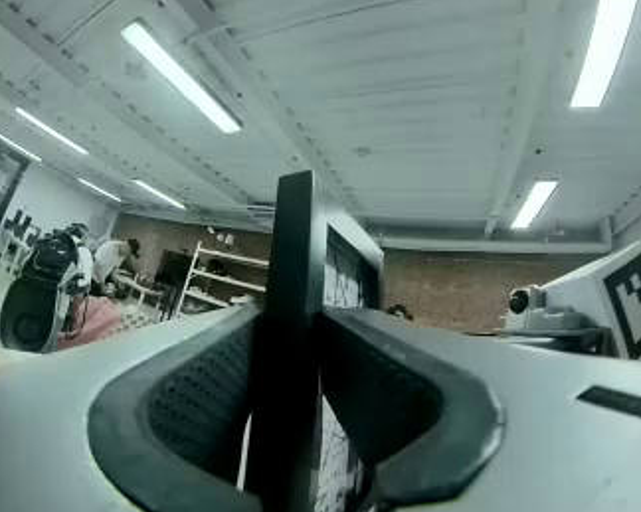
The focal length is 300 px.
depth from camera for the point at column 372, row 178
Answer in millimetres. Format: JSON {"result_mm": 3590}
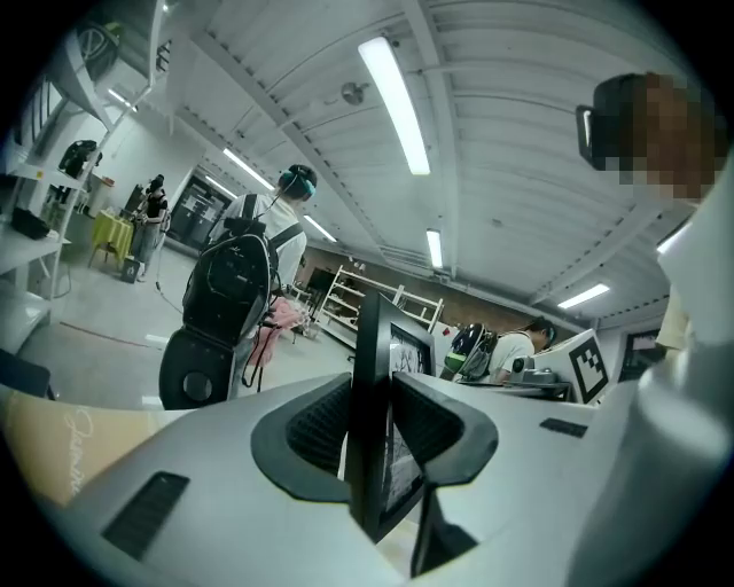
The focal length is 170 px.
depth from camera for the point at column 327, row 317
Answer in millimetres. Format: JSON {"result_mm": 5078}
